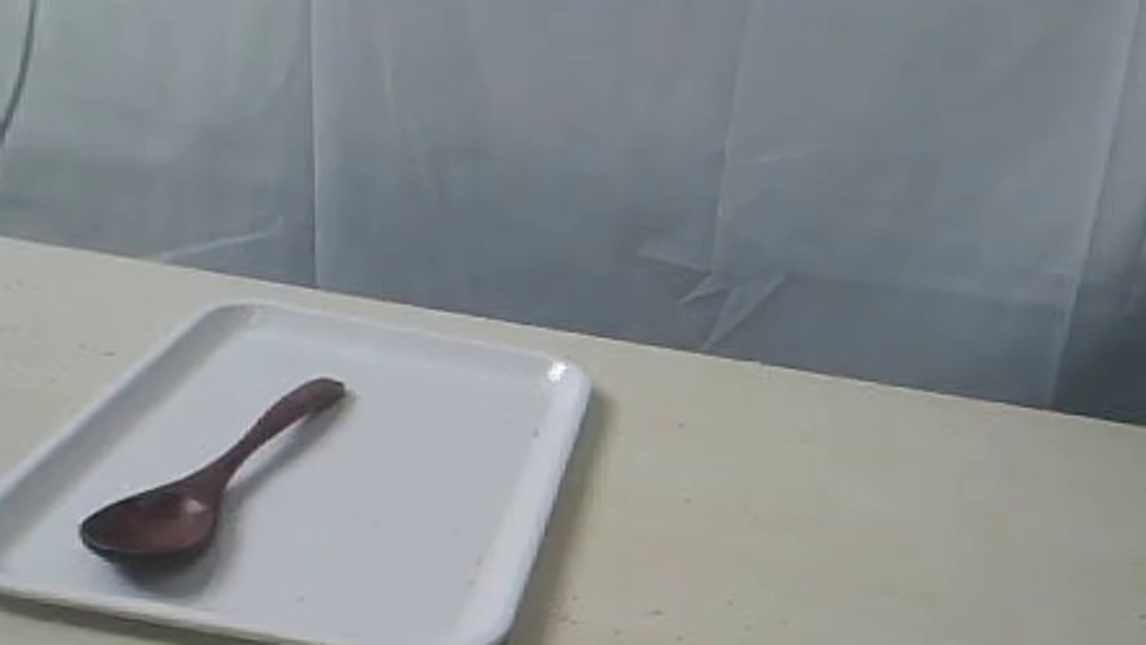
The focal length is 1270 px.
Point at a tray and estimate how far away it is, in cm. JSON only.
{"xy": [432, 525], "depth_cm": 50.1}
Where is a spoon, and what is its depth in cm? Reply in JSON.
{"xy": [202, 478], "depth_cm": 48.5}
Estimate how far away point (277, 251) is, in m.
0.806
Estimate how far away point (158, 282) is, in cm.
66.1
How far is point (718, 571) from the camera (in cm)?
50.6
